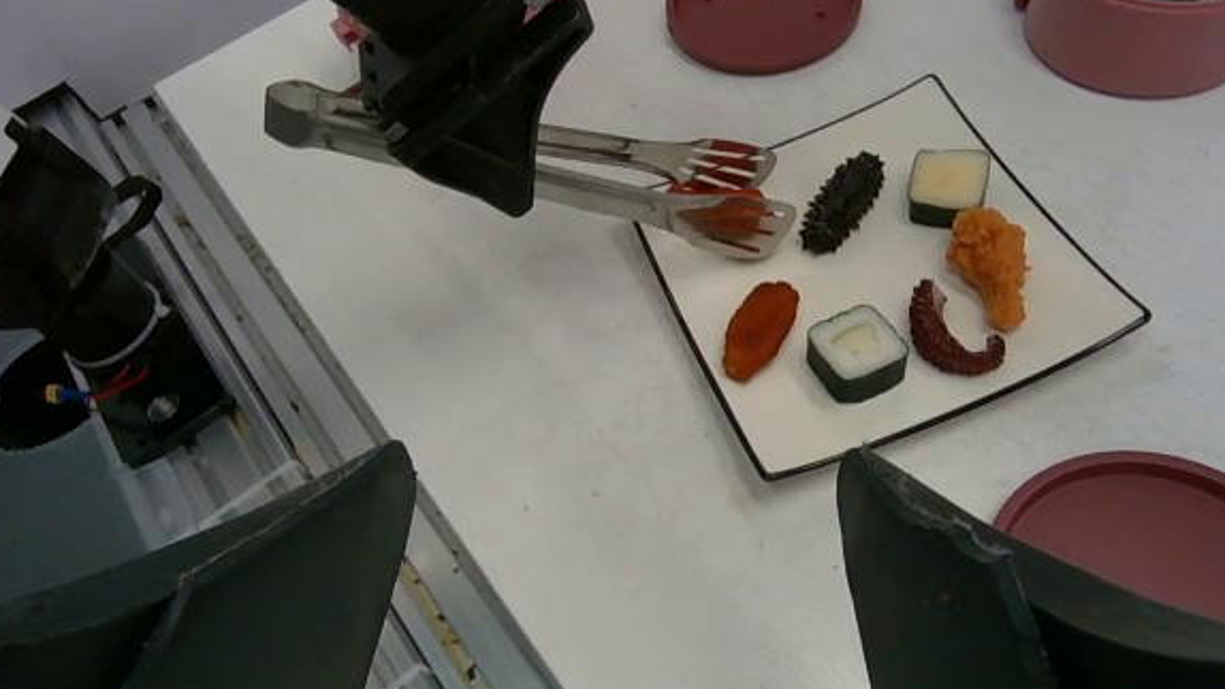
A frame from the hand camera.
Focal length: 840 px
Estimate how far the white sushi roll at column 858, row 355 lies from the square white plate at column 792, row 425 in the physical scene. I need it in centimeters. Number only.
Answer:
4.8
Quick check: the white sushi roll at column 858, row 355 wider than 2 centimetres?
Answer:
Yes.
